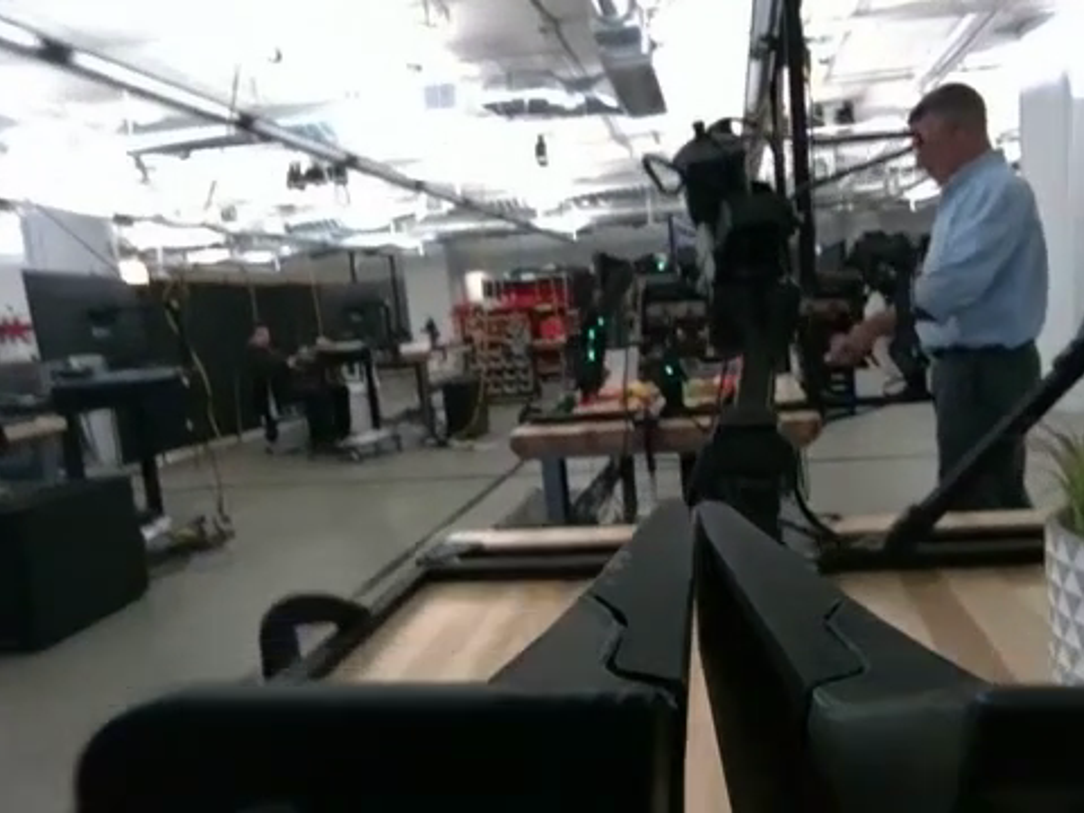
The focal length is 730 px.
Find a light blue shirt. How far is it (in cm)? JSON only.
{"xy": [981, 290], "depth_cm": 176.6}
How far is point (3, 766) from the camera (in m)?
2.00
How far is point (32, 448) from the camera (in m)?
3.45
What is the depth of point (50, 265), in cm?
421.7
